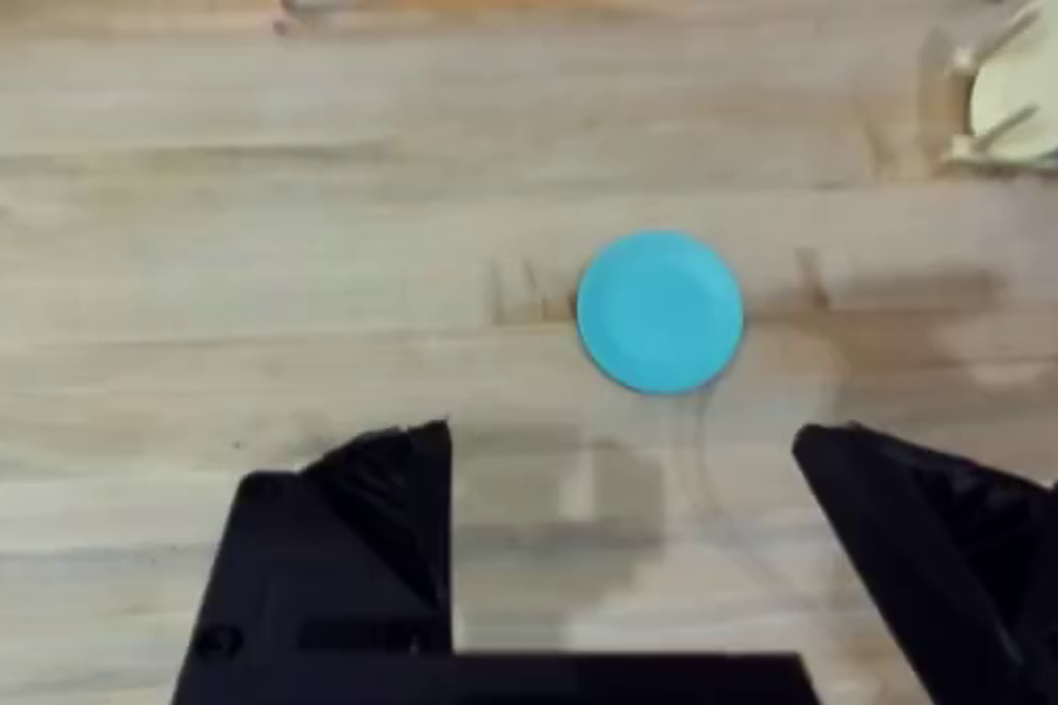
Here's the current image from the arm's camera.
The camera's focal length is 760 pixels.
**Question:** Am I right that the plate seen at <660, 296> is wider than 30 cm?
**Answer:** no

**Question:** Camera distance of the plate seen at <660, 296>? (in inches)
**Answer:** 21.0

